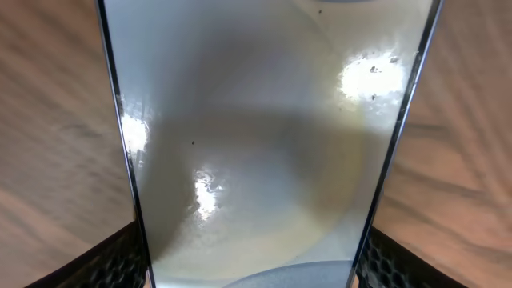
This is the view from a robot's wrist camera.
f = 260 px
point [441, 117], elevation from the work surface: 0.000 m
